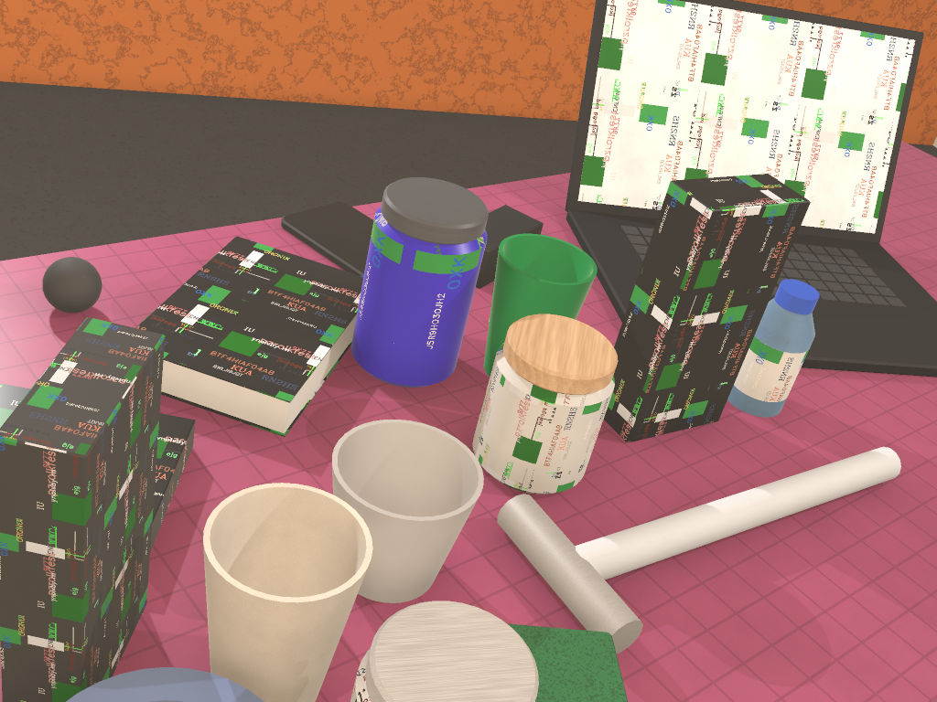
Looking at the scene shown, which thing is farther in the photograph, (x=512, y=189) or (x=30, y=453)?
(x=512, y=189)

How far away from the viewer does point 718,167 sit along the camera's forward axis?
43.44 inches

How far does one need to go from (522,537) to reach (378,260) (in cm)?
21.7

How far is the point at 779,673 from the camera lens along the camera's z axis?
2.067 feet

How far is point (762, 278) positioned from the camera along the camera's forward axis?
0.756 metres

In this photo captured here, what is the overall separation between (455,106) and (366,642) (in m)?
3.025

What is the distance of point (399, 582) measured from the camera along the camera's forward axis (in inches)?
23.59

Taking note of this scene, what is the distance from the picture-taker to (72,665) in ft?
1.542

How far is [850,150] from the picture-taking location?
3.726ft

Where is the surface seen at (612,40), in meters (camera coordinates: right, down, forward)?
(0.138, -0.298, 1.044)

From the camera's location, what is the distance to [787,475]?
2.612 ft

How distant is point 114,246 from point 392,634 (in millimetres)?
510

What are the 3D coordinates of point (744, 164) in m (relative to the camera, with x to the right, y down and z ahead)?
(0.281, -0.190, 1.110)

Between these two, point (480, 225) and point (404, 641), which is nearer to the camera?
point (404, 641)

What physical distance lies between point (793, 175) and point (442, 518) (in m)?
0.713

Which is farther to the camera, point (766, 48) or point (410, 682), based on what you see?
point (766, 48)

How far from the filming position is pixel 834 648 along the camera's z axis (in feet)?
2.155
